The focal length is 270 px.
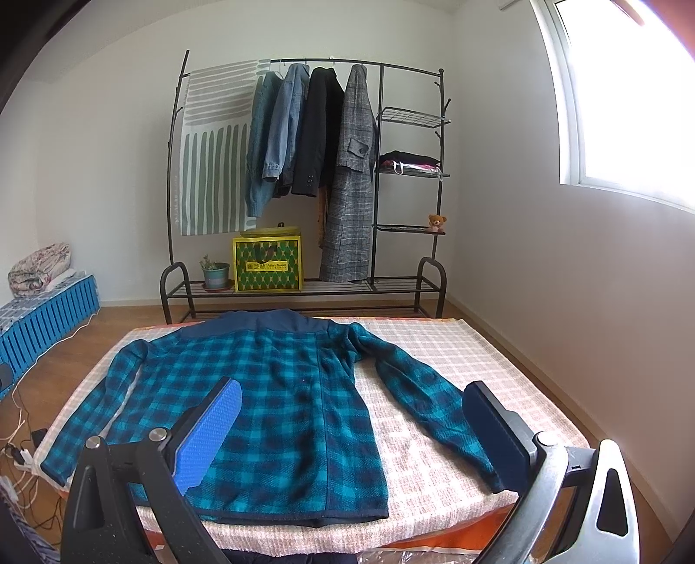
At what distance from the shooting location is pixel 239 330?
695 millimetres

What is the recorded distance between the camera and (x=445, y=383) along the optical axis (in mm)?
495

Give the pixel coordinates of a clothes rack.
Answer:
(384, 101)

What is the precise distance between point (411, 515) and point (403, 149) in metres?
1.710

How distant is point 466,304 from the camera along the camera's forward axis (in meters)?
1.644

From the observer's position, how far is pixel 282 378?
51.3 centimetres

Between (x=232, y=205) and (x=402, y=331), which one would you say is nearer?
(x=402, y=331)

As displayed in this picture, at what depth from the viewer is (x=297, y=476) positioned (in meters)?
0.300

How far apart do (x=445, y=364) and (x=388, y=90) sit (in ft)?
5.373

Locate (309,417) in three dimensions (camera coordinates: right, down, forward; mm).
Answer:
(-68, 187, 406)

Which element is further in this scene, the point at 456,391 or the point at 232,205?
the point at 232,205

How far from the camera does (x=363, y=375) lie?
55.4 centimetres

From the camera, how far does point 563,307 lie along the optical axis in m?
0.856

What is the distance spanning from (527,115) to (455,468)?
4.786 ft

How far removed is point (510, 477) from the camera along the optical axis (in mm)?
62

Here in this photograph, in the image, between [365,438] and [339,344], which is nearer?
[365,438]

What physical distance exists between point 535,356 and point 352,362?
982 mm

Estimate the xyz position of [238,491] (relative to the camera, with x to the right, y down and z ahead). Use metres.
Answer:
(-0.144, 0.244, 0.260)
